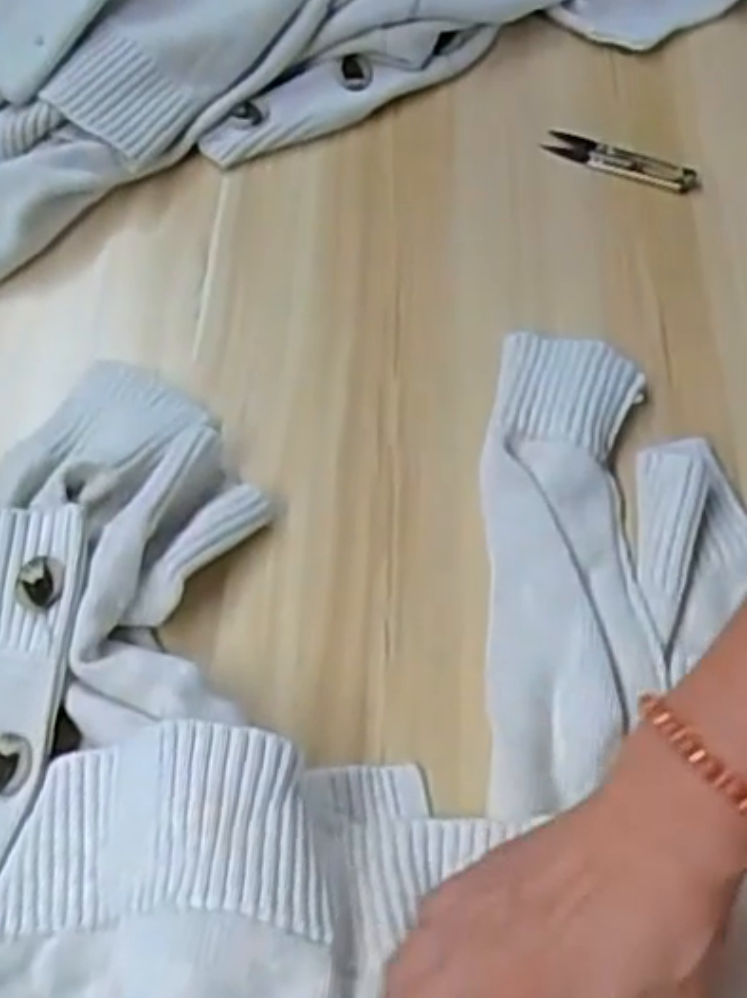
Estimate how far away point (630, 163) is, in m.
0.727
